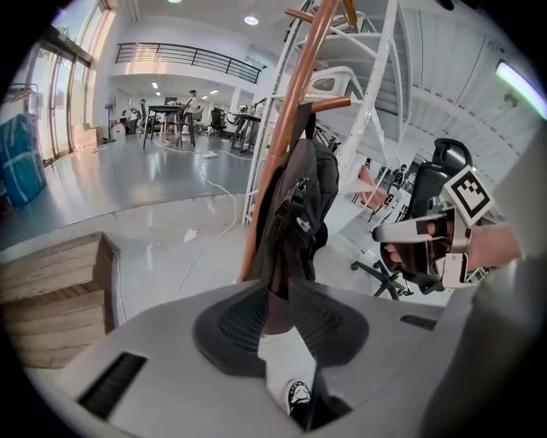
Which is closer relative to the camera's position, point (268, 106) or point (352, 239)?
point (268, 106)

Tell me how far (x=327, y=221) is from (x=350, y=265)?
514 millimetres

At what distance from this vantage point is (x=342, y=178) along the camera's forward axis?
512 millimetres

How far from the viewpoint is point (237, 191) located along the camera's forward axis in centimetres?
101.8

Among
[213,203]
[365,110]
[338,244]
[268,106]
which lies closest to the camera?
[365,110]

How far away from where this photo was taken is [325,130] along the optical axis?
3.550 feet

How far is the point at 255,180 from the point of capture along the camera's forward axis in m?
0.950

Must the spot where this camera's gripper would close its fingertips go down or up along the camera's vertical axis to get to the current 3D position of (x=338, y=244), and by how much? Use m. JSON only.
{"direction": "down", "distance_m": 0.246}

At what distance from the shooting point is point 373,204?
2.165 m

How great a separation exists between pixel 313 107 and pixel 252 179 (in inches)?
31.58

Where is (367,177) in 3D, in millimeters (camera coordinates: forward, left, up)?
(2080, -1736, 758)

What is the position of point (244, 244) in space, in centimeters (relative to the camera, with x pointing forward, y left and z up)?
(94.8, 23.2, -20.4)

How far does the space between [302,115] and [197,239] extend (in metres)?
0.960

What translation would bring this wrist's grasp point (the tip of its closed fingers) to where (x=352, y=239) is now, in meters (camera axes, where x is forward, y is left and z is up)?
(1.382, -0.979, -0.236)

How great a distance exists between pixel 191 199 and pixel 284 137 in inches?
32.18

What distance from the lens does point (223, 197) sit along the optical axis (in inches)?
36.22

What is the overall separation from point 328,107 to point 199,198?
88.5 centimetres

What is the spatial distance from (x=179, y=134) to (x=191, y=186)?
197.0 cm

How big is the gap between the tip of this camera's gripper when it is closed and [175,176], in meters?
1.328

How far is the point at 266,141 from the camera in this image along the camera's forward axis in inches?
31.57

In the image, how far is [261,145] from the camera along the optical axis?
801mm

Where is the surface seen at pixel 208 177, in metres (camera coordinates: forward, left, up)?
(1.103, 0.635, 0.377)

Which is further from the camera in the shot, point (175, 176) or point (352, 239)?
point (352, 239)

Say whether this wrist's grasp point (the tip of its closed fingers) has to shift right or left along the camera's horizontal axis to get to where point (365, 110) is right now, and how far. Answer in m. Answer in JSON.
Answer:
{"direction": "right", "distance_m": 0.323}

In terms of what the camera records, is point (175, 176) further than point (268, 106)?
Yes

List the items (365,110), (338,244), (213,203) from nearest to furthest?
(365,110)
(213,203)
(338,244)

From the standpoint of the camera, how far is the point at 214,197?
2.853ft
